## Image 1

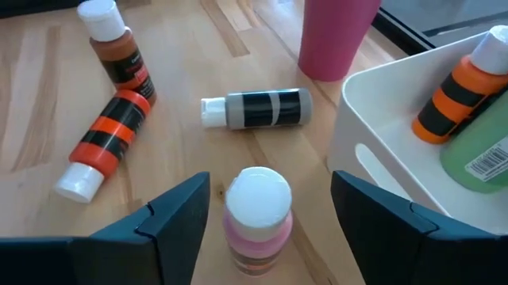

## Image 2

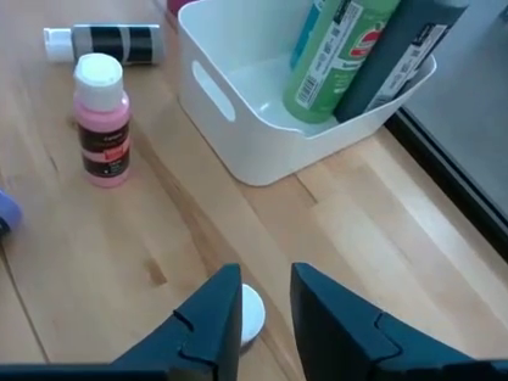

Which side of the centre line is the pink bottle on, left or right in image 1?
right
